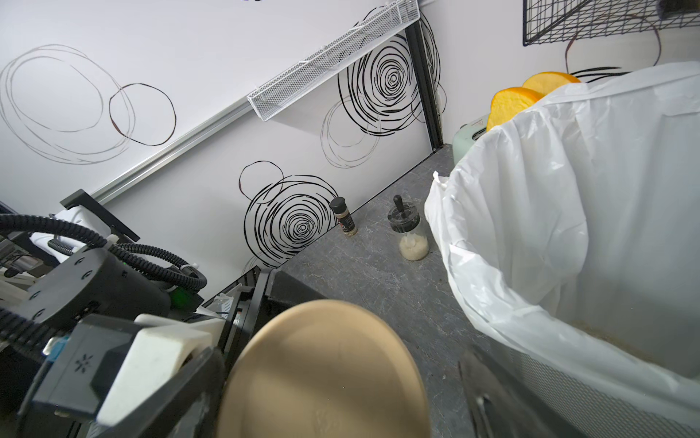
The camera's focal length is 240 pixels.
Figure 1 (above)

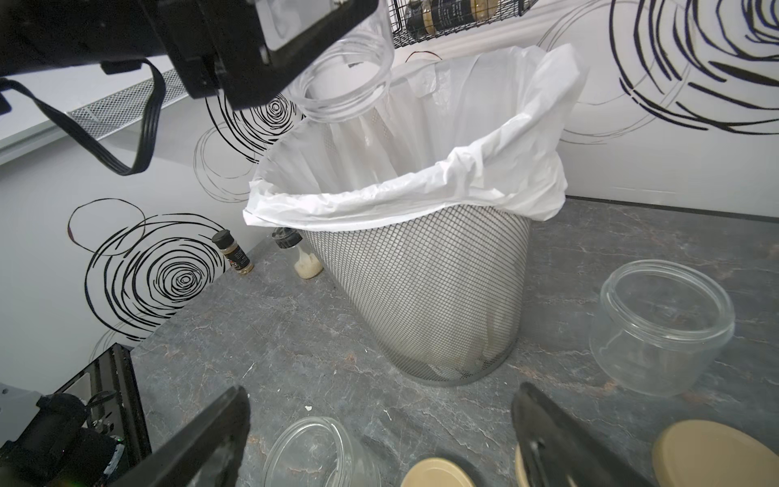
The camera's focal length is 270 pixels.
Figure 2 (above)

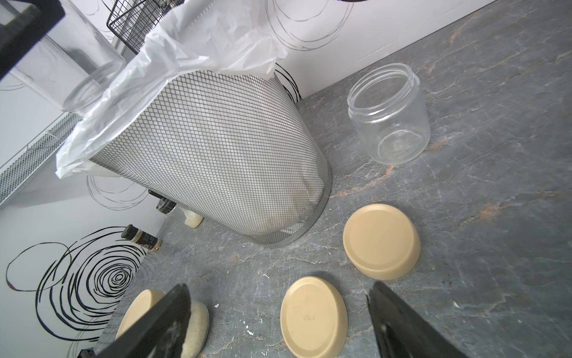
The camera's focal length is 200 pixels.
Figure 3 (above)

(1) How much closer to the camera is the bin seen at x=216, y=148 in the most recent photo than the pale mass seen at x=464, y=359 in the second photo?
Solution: 89 mm
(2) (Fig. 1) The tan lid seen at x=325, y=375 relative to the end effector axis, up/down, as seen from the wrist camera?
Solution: Down by 5 mm
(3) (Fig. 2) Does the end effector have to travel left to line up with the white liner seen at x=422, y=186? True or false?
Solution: False
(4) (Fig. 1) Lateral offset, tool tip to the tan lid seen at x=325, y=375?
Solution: Left by 7 mm
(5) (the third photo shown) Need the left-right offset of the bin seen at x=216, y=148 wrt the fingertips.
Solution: Left by 70 mm
